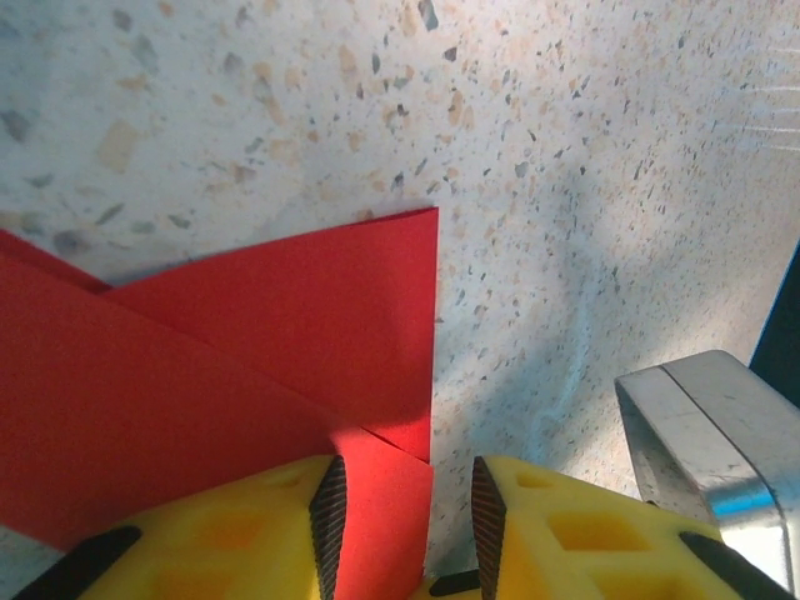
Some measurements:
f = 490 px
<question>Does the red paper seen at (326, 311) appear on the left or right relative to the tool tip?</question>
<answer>Left</answer>
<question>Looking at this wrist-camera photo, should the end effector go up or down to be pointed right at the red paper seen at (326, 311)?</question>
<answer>Up</answer>
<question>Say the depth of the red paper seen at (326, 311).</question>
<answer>3 in</answer>
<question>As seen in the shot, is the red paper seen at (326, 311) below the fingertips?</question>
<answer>No</answer>
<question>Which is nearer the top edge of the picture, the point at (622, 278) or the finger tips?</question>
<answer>The point at (622, 278)</answer>
